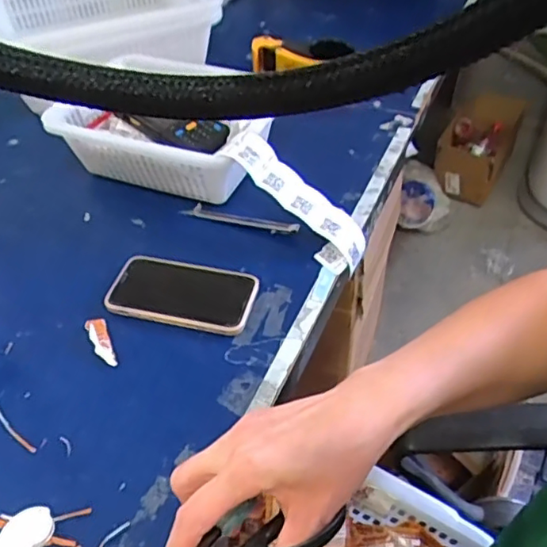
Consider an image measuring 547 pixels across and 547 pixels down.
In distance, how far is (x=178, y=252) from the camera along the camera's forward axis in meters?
0.67

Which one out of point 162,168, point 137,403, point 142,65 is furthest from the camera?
point 142,65

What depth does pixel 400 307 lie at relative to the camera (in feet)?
5.44

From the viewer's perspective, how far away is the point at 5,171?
2.631ft

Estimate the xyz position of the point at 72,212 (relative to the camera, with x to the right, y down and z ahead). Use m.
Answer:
(-0.255, -0.077, 0.735)

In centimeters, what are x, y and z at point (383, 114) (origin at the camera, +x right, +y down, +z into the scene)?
(16.3, -23.6, 86.1)

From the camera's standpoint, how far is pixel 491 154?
1945mm

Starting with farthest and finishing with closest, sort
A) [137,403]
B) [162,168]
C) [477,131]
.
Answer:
1. [477,131]
2. [162,168]
3. [137,403]

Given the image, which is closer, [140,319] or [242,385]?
[242,385]

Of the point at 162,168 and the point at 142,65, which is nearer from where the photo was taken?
the point at 162,168

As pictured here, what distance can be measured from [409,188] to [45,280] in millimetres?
1356

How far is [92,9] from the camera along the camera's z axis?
102.8cm

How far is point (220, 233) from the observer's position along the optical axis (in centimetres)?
70.0

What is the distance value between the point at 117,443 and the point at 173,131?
0.37m

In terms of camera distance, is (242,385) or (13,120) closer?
(242,385)

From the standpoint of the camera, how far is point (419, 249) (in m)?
1.77

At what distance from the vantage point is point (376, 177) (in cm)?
75.6

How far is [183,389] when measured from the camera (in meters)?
0.54

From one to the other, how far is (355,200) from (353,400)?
0.42 meters

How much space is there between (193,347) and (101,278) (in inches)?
5.90

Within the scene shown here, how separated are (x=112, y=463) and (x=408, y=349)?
27.4cm

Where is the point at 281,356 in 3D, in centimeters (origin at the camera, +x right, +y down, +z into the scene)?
(0.8, 8.0, 56.3)

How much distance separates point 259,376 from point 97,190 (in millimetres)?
368
